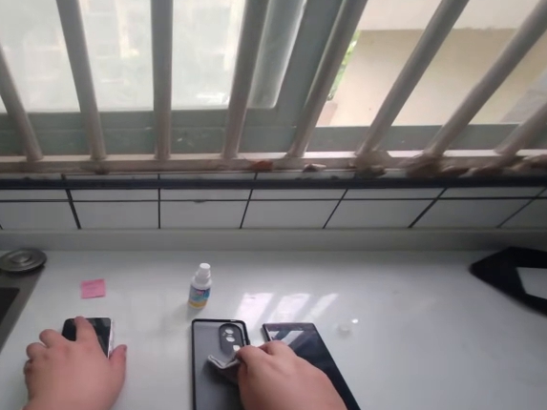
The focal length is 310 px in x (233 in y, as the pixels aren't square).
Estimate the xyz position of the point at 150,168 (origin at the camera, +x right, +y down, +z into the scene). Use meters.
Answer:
(-0.182, -0.082, 0.475)

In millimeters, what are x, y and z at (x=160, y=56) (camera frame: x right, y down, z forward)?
(-135, -235, 405)

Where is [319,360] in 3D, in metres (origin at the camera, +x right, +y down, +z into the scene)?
(0.066, 0.264, 0.400)

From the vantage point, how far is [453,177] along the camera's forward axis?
24.72 inches

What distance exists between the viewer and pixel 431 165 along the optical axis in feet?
1.952

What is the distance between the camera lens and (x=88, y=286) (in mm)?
427

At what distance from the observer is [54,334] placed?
0.268 meters

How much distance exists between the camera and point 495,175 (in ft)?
2.114

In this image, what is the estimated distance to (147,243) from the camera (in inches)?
21.03

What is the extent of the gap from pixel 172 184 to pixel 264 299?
0.287m

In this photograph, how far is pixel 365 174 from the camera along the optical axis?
22.76 inches

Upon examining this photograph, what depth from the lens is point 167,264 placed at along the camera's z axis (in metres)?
0.526

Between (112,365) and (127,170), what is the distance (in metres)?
0.375

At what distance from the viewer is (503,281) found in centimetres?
66.0

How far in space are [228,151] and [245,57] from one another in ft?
0.460
